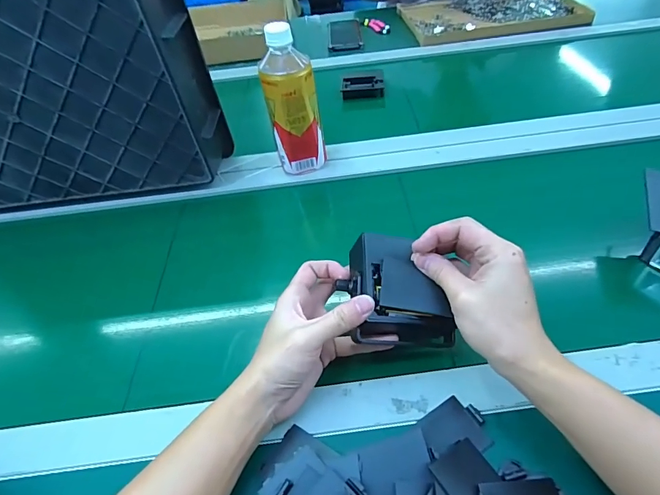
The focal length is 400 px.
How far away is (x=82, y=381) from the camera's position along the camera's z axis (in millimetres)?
917

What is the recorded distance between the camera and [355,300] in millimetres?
303

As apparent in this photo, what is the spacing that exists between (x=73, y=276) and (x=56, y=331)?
11.7 cm

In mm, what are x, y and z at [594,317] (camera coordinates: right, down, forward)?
(329, 87, 471)

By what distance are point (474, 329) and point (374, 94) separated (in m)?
0.566

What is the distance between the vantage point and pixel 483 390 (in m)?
0.326

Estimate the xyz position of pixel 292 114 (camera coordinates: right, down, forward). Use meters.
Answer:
(-0.044, -0.166, 0.505)

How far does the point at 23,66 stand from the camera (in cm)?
44.3

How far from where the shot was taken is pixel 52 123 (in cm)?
49.0

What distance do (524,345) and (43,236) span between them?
813 millimetres

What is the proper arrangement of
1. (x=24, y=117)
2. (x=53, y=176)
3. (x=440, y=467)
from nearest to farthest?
(x=440, y=467) < (x=24, y=117) < (x=53, y=176)

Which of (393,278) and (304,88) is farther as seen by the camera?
(304,88)

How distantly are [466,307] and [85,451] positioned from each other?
1.114 feet

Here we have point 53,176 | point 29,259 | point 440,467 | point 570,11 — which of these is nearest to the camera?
point 440,467

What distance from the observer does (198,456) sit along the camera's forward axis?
0.268m

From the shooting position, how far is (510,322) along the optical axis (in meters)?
0.260

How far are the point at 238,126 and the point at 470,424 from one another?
71.8cm

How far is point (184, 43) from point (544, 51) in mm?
1012

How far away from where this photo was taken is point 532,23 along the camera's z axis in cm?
86.4

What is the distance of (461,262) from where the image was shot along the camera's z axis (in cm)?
33.7

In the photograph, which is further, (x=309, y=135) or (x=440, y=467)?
(x=309, y=135)

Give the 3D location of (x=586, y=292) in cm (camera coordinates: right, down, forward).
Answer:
(32.7, 5.7, 48.2)

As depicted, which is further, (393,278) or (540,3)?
(540,3)
